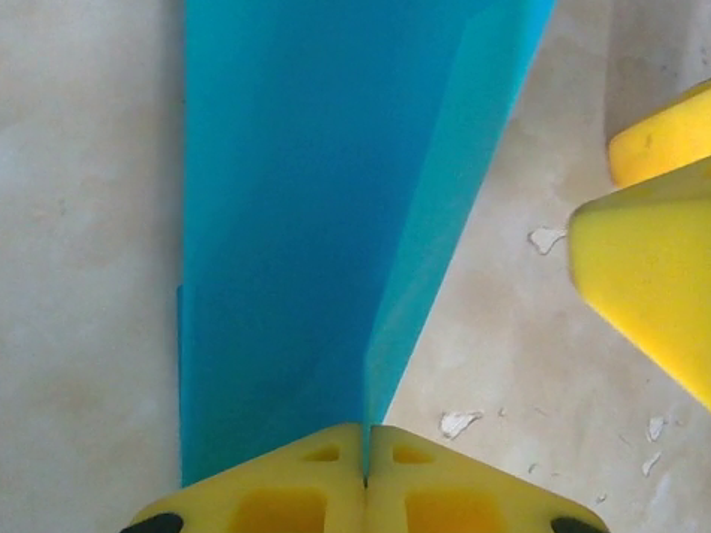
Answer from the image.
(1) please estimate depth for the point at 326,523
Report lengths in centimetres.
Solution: The depth is 6.4 cm.
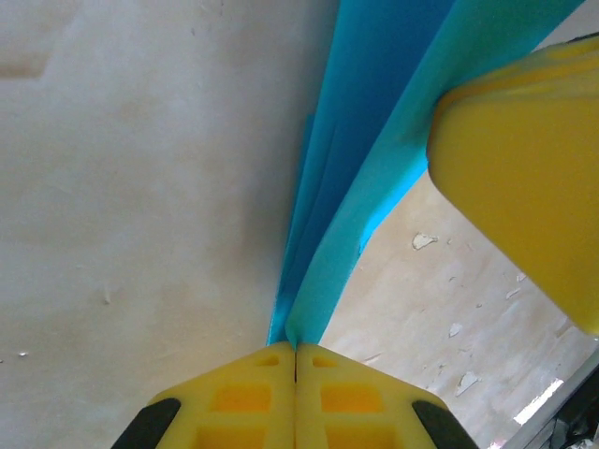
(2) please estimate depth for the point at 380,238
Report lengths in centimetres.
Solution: The depth is 10.6 cm.
